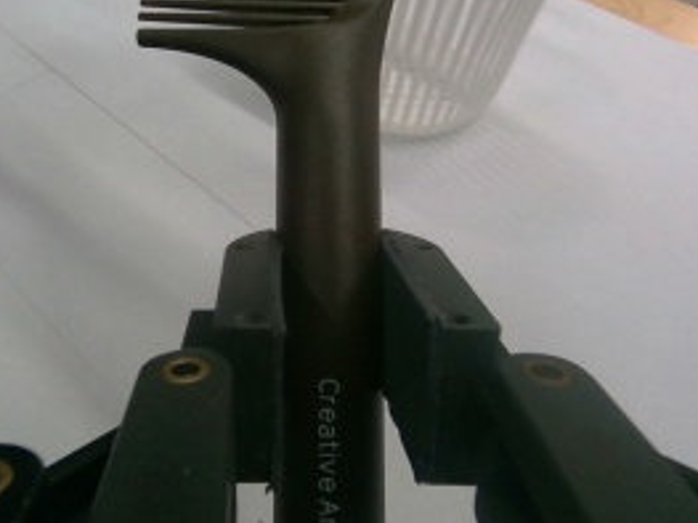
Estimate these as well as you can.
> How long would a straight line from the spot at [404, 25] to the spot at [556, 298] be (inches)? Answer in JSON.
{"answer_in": 5.2}
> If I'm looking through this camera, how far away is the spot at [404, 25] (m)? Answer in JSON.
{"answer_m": 0.246}
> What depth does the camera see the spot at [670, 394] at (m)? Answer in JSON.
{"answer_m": 0.238}
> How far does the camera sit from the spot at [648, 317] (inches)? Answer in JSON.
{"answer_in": 10.2}
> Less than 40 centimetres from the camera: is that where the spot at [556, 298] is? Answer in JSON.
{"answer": true}
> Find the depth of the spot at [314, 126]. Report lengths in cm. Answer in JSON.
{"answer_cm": 8.7}
